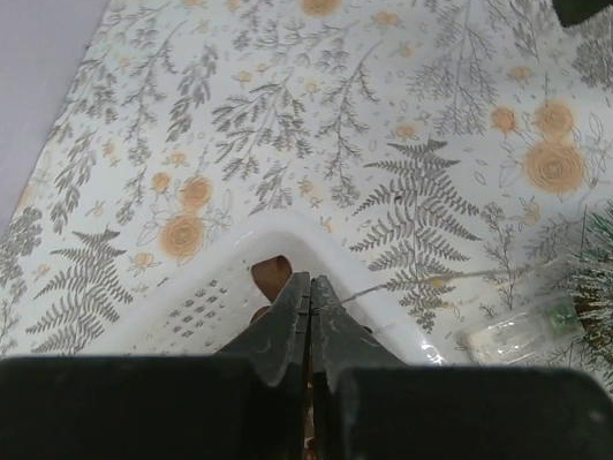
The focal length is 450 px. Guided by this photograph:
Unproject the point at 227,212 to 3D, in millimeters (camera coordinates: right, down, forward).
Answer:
(-69, -15, 396)

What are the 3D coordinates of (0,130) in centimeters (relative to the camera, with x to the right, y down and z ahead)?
(-27.8, -9.0, 40.9)

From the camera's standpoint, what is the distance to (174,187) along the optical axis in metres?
0.413

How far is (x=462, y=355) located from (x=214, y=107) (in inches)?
12.05

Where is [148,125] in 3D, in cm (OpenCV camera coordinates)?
(-15.3, -10.2, 43.6)

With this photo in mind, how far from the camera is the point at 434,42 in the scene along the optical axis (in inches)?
15.66

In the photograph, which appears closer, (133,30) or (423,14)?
(423,14)

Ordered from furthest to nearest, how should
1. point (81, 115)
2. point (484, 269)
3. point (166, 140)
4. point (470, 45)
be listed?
point (81, 115)
point (166, 140)
point (470, 45)
point (484, 269)

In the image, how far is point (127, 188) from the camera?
42.3 cm

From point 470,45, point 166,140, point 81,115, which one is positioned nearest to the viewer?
point 470,45

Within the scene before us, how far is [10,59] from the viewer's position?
0.401 m

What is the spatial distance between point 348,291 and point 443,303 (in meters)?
0.121

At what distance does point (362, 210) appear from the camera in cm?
37.3

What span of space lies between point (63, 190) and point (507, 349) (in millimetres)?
417

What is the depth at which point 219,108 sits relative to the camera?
42.5 cm

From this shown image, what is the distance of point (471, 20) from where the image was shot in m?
0.396

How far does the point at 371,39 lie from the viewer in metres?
0.411

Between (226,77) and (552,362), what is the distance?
36.8 centimetres

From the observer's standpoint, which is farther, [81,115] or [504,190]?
[81,115]

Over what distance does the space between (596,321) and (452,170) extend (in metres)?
0.151

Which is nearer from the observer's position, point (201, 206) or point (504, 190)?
point (504, 190)

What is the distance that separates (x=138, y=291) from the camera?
1.294 ft

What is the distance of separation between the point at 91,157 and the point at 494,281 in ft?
1.259
